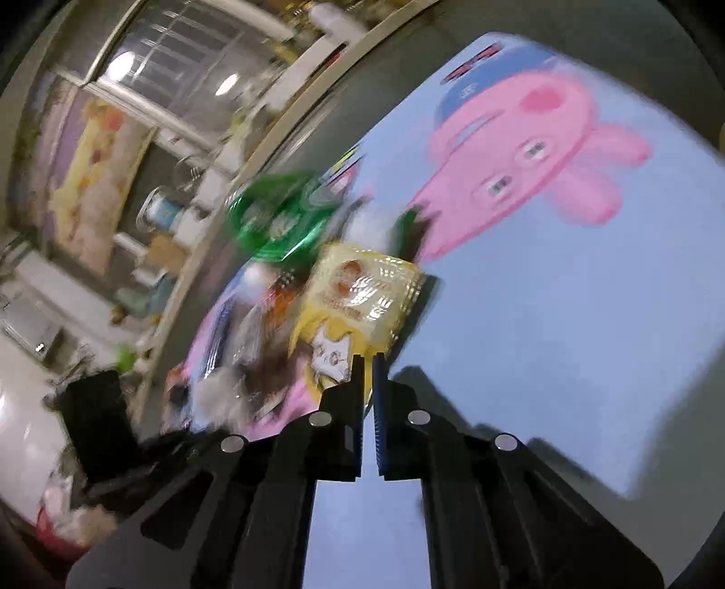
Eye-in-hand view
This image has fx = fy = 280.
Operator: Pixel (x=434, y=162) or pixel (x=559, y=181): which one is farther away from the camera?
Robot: Pixel (x=434, y=162)
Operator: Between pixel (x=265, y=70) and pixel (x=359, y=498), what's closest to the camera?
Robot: Pixel (x=359, y=498)
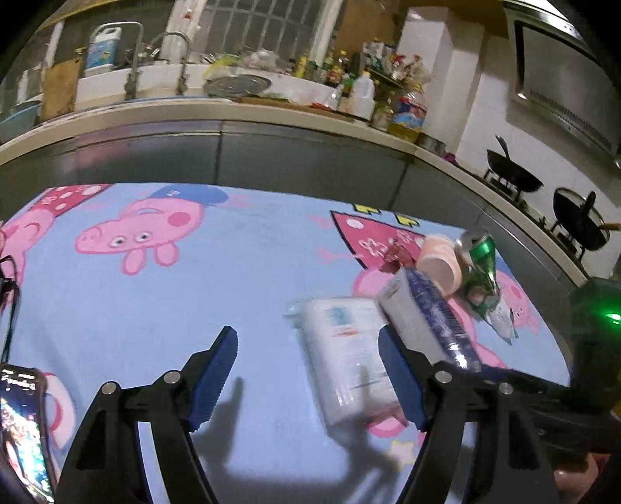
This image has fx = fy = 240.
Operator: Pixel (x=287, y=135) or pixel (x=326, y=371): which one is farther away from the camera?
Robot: Pixel (x=287, y=135)
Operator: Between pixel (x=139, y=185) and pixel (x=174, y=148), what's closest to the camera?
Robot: Pixel (x=139, y=185)
